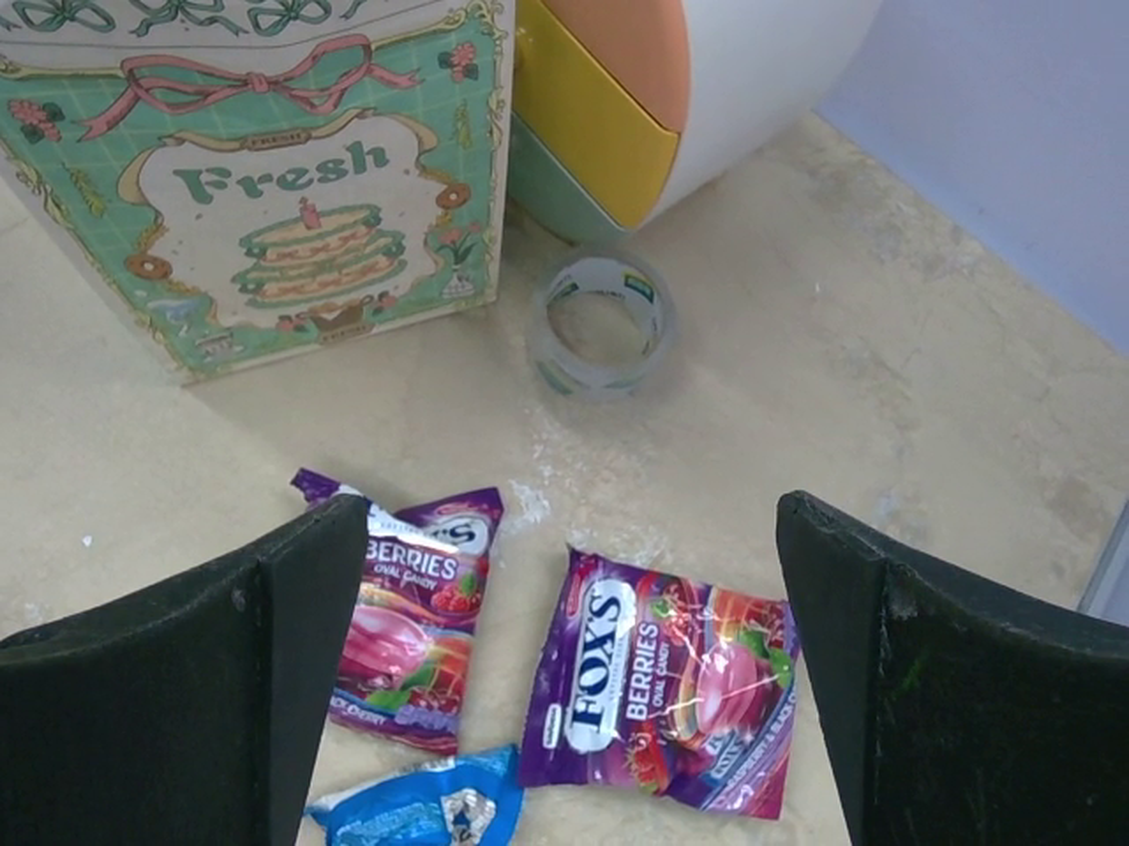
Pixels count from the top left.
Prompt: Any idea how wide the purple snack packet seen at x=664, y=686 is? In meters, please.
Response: Just about 0.14 meters.

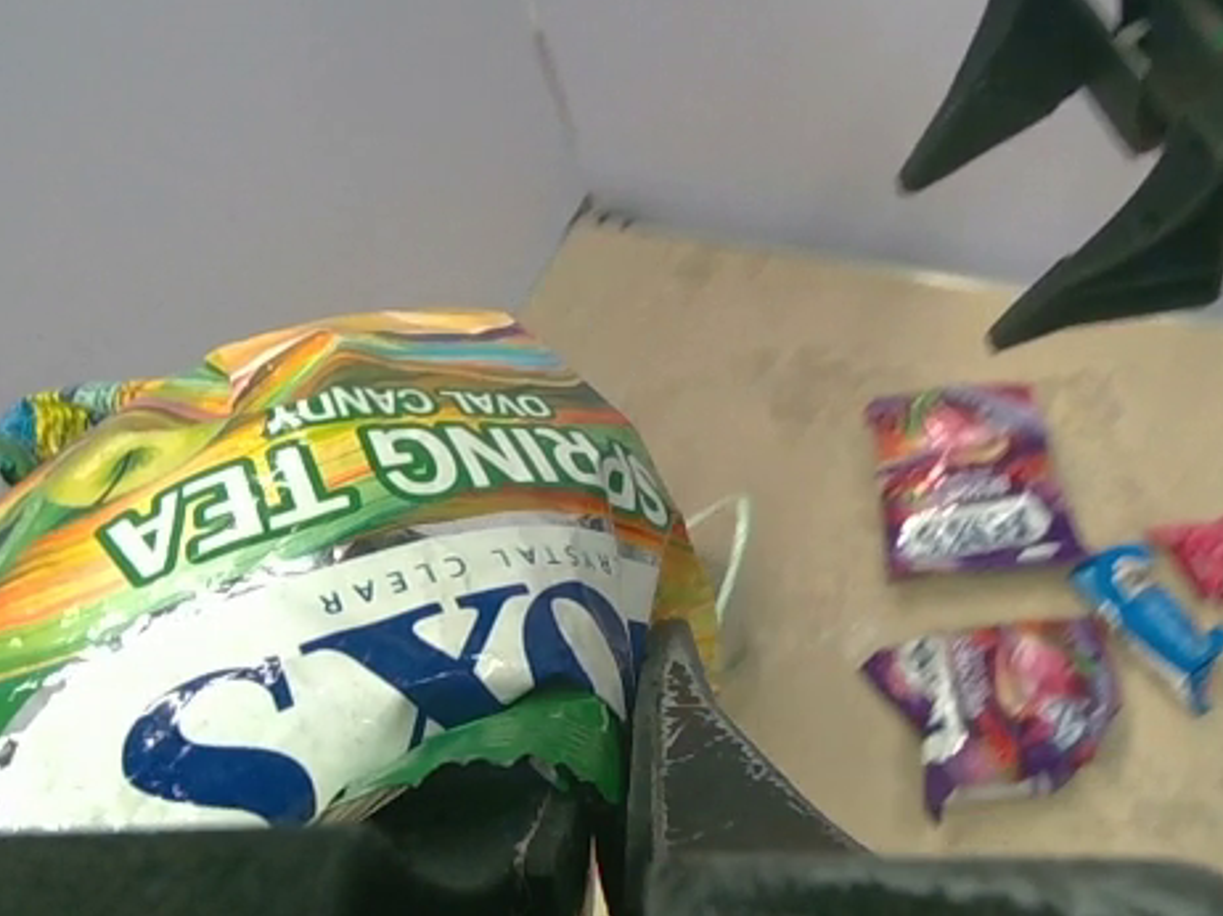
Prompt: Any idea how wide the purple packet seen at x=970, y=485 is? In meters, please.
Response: Just about 0.12 meters.

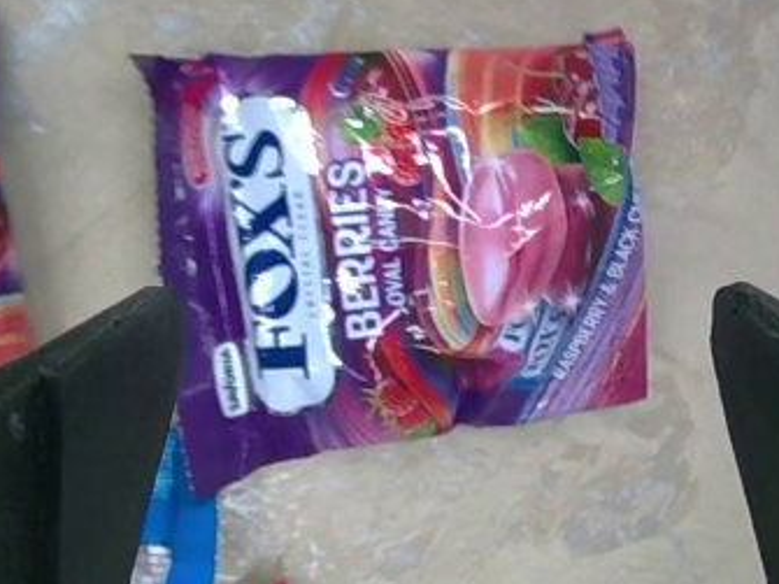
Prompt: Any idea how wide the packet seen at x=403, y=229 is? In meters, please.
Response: Just about 0.15 meters.

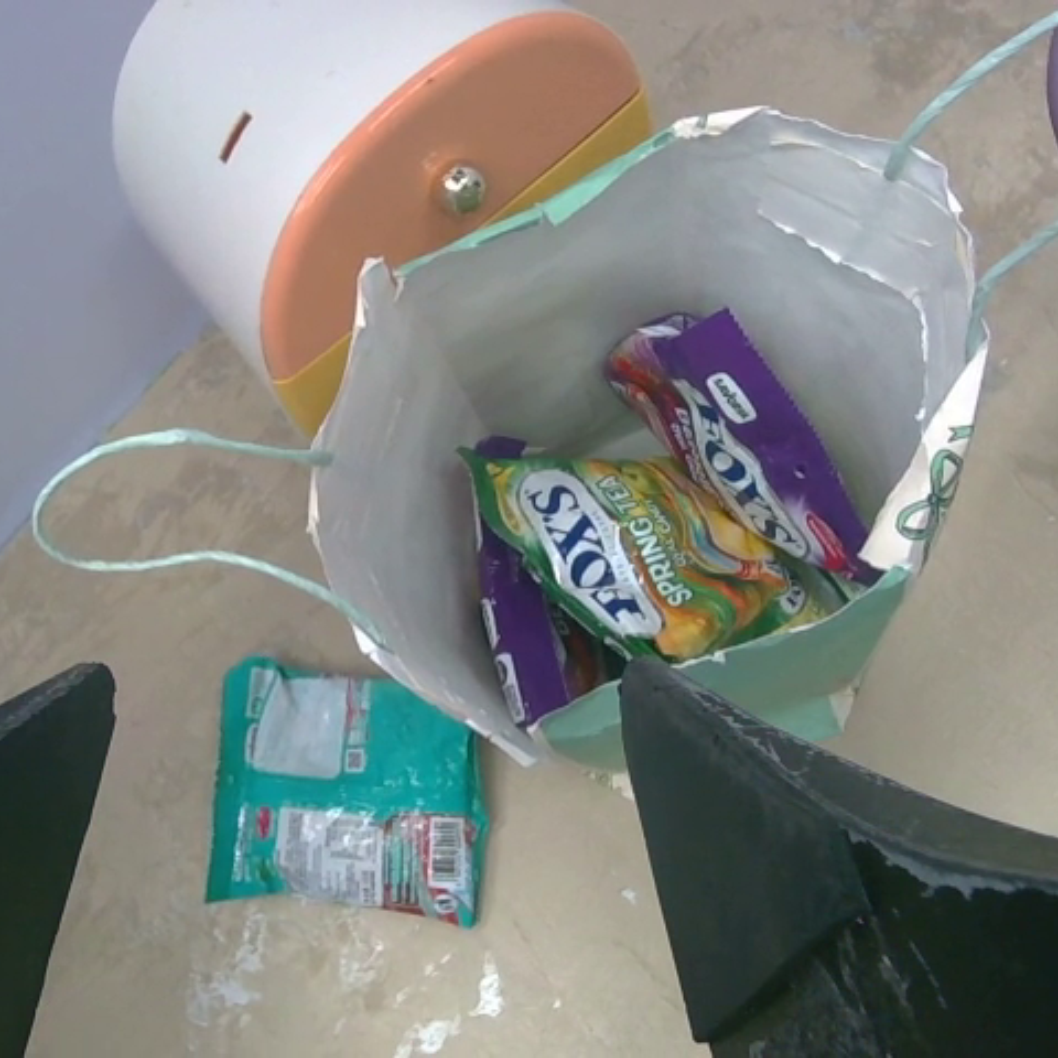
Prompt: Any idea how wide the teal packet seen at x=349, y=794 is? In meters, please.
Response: Just about 0.15 meters.

